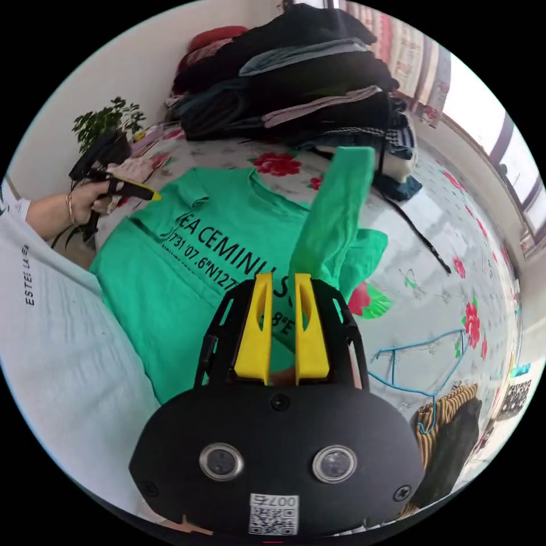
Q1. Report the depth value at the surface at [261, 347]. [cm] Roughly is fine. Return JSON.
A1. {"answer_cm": 7}

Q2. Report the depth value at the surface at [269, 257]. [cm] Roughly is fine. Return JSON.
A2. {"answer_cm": 26}

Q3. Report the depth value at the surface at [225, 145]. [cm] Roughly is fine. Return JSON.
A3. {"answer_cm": 43}

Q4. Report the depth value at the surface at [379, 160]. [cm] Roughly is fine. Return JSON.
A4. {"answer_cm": 26}

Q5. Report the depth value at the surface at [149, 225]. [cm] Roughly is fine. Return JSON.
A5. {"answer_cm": 28}

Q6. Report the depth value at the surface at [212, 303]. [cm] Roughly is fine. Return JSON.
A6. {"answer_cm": 23}

